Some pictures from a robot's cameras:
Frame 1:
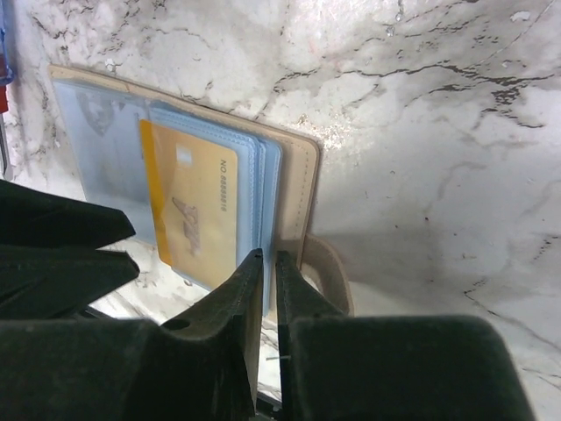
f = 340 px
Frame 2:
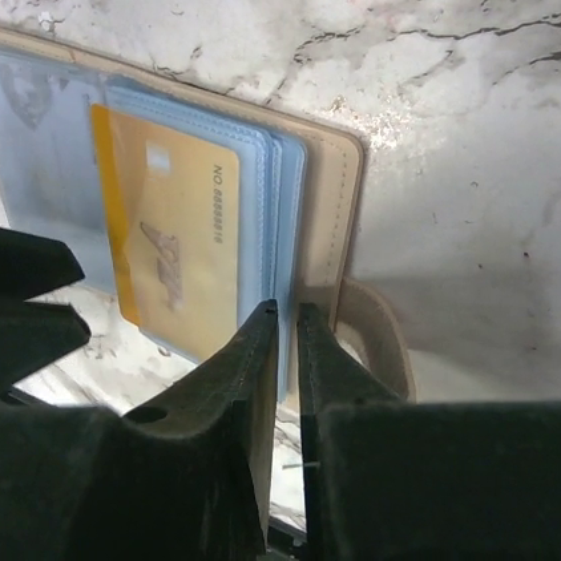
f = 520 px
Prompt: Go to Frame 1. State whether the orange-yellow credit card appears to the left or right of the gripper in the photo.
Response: Left.

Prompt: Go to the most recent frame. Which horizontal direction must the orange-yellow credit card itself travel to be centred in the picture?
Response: Right.

